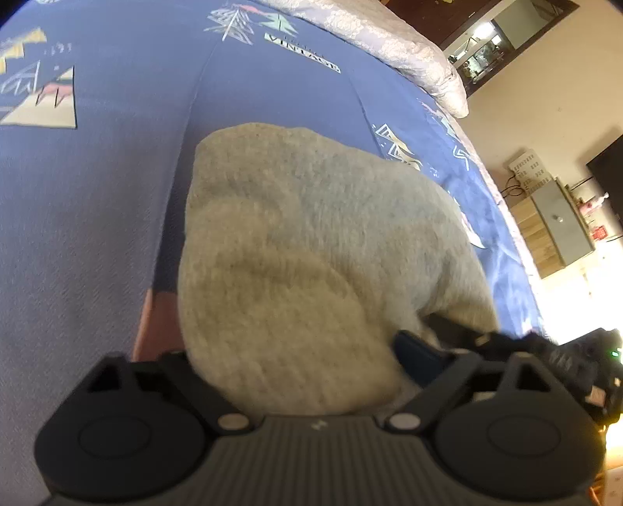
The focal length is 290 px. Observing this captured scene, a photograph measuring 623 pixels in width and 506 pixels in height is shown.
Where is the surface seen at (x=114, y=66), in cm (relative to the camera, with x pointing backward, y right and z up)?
(-18.1, -20.4, 20.0)

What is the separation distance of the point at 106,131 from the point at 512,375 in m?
0.27

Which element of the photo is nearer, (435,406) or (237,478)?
(237,478)

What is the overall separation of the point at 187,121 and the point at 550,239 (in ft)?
4.54

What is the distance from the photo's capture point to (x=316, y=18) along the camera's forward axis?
56.7 cm

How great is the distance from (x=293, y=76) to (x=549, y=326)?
0.75 meters

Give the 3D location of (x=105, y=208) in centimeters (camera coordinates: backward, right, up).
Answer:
(-13.8, -12.9, 3.5)

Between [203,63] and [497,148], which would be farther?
[497,148]

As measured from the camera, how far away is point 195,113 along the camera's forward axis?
21.3 centimetres

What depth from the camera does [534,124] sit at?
135.3 cm

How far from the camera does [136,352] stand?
0.12m

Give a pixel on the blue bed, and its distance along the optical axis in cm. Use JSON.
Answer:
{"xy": [97, 217], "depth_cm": 13.3}

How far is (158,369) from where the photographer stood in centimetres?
7.8

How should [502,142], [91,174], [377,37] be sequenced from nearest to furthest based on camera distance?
[91,174]
[377,37]
[502,142]

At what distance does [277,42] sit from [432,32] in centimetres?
250.1

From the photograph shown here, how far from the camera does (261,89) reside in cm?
28.8

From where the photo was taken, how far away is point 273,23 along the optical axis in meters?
0.45

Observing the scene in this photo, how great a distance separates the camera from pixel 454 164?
0.57 metres
